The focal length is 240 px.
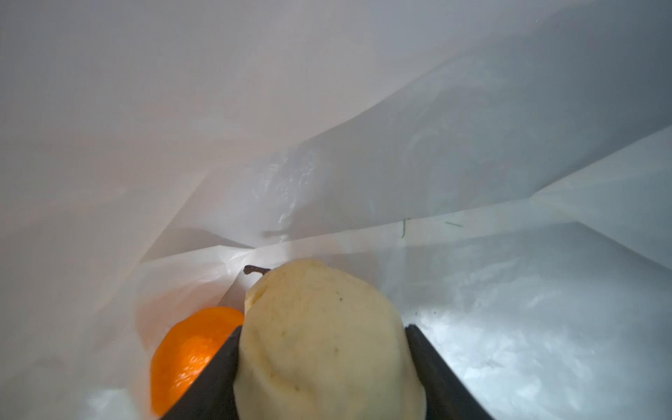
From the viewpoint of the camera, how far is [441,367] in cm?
7.0

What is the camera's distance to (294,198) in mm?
149

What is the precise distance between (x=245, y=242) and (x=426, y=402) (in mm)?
132

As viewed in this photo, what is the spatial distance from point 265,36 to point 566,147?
0.166m

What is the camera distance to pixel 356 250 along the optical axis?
13.8 cm

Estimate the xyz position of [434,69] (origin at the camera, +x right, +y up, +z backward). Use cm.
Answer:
(5.2, 6.1, -11.5)

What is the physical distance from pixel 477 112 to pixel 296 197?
10.5cm

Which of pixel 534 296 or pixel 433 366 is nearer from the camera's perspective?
pixel 433 366

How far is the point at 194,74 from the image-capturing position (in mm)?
169

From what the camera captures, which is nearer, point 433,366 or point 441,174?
point 433,366

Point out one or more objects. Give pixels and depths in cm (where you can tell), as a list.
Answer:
- orange fruit (189, 349): 10.9 cm
- cream knobbly fruit (324, 338)

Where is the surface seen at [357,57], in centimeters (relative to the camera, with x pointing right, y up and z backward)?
(1.5, 7.4, -12.8)

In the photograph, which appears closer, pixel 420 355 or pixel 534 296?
pixel 420 355

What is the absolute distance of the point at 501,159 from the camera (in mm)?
109

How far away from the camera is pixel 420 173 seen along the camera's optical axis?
4.79 inches

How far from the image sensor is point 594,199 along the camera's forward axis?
0.098 metres

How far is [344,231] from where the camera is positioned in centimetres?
13.9

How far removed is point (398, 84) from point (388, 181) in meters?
0.047
